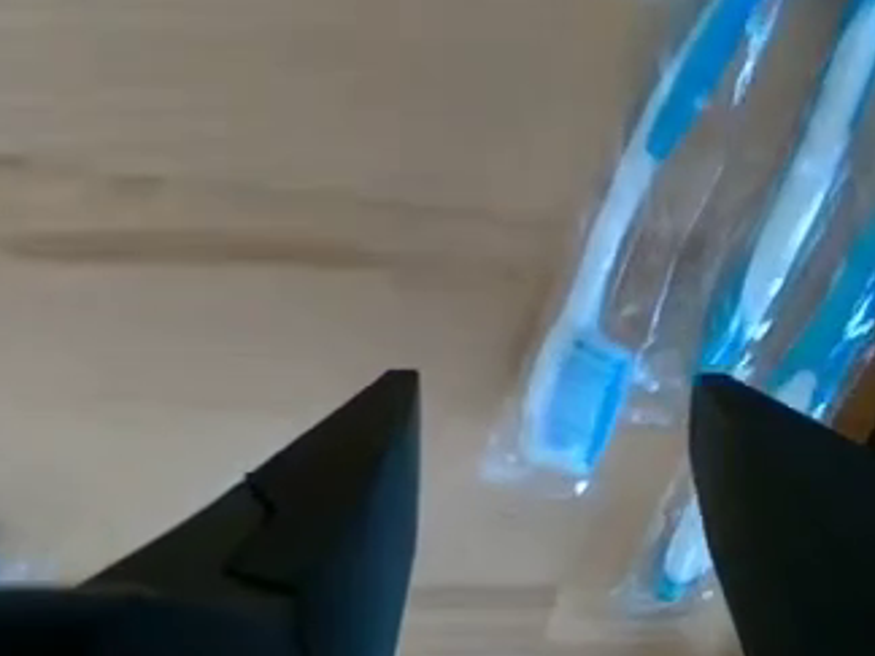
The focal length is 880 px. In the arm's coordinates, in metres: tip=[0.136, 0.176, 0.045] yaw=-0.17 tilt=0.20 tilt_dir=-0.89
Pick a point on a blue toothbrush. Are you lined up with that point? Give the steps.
Blue toothbrush: at (579, 376)
Spot straight below the gripper: (490, 207)
Error right in the picture ≈ 0.019 m
Error up in the picture ≈ -0.039 m
Picture right, in the arm's axes = (cos(yaw), sin(yaw)) = (cos(-0.17), sin(-0.17)) = (0.986, -0.169)
Picture up, in the arm's axes = (-sin(yaw), cos(yaw)) = (0.169, 0.986)
Move = error right × picture right + error up × picture up = 0.019 × (0.986, -0.169) + (-0.039) × (0.169, 0.986) = (0.012, -0.042) m
New position = tip + move = (0.136, 0.176) + (0.012, -0.042) = (0.148, 0.134) m
Length of the move = √(0.012² + (-0.042)²) = 0.044 m
Lined up (within 0.02 m)? 0.044 ≥ 0.02, so no
